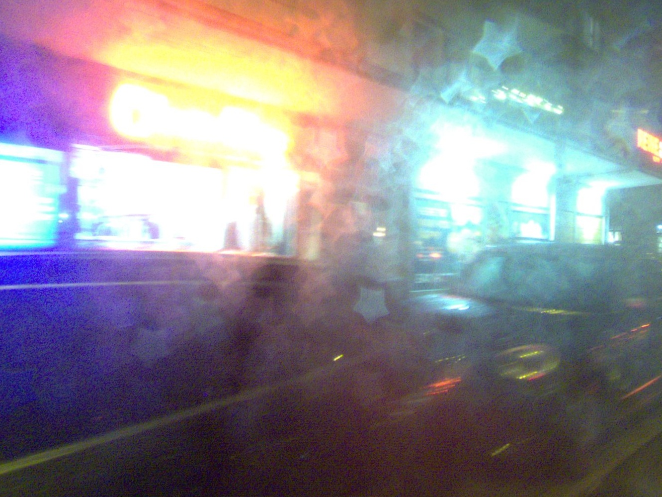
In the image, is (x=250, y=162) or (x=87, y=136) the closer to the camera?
(x=87, y=136)

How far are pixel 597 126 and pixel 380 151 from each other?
9776 millimetres

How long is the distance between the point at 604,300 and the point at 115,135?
5720 millimetres

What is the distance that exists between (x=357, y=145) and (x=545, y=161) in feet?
20.6

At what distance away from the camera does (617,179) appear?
16309 mm

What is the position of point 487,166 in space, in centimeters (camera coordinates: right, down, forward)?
(386, -193, 1235)

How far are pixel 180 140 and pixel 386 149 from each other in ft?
14.6

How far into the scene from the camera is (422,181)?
10630mm

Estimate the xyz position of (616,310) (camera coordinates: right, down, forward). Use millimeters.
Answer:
(2258, 472, 3994)

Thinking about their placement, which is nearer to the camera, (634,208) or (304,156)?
(304,156)

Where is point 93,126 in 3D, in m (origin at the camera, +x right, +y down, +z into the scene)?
(-3.02, -1.49, 6.17)

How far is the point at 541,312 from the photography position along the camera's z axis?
395 centimetres

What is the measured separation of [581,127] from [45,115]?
14334mm

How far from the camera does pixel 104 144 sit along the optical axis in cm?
618

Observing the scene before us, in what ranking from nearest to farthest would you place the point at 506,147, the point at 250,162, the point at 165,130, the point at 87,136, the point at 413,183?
the point at 87,136, the point at 165,130, the point at 250,162, the point at 413,183, the point at 506,147

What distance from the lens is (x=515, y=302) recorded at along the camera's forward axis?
4089 millimetres

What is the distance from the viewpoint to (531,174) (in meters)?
13.8

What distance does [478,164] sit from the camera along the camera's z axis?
12.1m

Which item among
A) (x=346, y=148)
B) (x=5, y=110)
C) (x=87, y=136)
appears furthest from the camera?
(x=346, y=148)

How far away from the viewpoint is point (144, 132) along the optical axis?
21.4 ft

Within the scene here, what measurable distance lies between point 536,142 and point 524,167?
8.92 feet

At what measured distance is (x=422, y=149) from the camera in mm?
10618

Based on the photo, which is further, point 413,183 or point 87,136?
point 413,183
